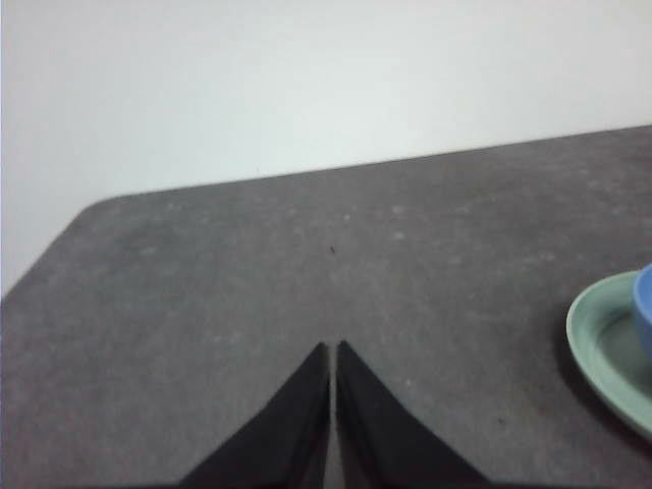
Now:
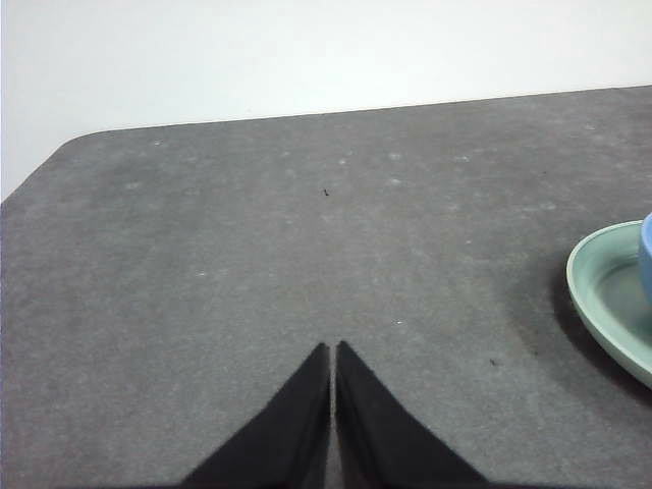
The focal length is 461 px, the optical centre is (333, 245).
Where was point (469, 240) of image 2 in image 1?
[472, 294]
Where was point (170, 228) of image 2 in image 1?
[185, 293]
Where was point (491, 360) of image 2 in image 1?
[499, 418]
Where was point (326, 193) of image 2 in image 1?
[333, 250]
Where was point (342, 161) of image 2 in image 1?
[347, 217]
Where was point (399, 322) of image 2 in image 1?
[408, 382]
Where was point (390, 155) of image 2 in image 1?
[393, 209]
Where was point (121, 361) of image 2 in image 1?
[143, 432]
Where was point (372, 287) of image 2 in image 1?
[380, 347]
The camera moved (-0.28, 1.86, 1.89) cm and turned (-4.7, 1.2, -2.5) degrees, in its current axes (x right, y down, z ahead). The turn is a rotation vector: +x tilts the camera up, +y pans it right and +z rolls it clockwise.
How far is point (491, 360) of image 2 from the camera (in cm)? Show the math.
In image 1: (499, 418)
Lens distortion: small
Without the rotation = (499, 418) rotated by (4.7, -1.2, 2.5) degrees = (477, 382)
Disparity in y = 382 - 360 = 22 px
Pixels from centre = 382 - 245 = 137 px
Depth = (focal length × move down - pixels from centre × move ahead) / disparity = (461 × 1.86 - 137 × 1.89) / 22 = (857.46 - 258.93) / 22 = 598.53 / 22 = 27.2 cm
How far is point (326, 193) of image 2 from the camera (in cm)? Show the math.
In image 1: (333, 250)
Lens distortion: small
Without the rotation = (333, 250) rotated by (4.7, -1.2, 2.5) degrees = (324, 212)
Disparity in y = 212 - 193 = 19 px
Pixels from centre = 212 - 245 = -33 px
Depth = (focal length × move down - pixels from centre × move ahead) / disparity = (461 × 1.86 - (-33) × 1.89) / 19 = (857.46 - (-62.37)) / 19 = 919.83 / 19 = 48.4 cm
